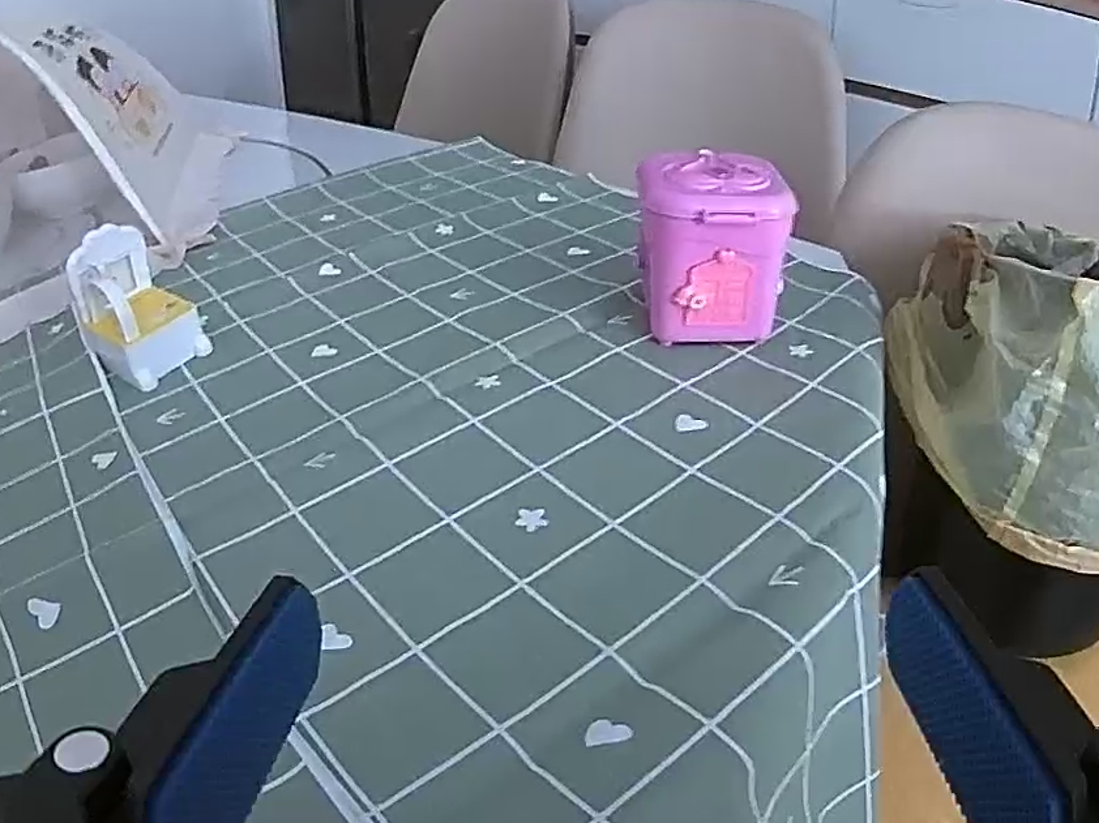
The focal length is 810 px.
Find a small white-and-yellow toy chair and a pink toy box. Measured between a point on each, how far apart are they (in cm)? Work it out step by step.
Small white-and-yellow toy chair: at (139, 317), depth ~ 41.9 cm
Pink toy box: at (713, 252), depth ~ 41.6 cm
Offset in the image plane ~ 33.3 cm
Depth offset = 41.9 - 41.6 = 0.3 cm
Distance = sqrt(offset in the image plane**2 + depth offset**2) = sqrt(33.3**2 + 0.3**2) = 33.3 cm
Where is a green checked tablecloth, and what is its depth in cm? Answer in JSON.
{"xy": [478, 487], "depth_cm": 35.0}
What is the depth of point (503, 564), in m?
0.311
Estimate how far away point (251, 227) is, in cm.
60.8
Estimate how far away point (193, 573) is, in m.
0.295
